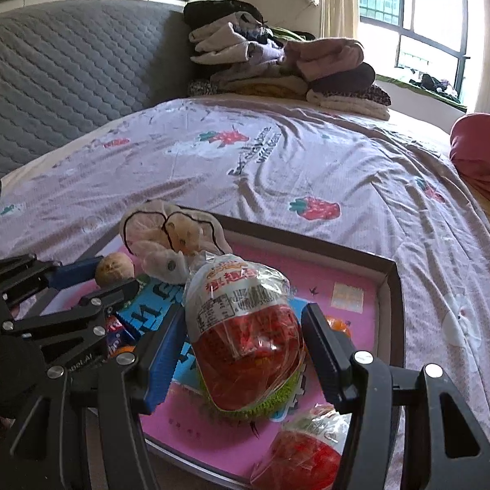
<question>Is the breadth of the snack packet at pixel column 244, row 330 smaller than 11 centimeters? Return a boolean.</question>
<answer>True</answer>
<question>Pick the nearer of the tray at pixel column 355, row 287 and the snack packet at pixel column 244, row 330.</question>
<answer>The snack packet</answer>
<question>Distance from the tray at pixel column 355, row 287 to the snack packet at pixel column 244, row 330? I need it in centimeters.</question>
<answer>17.7 centimeters</answer>
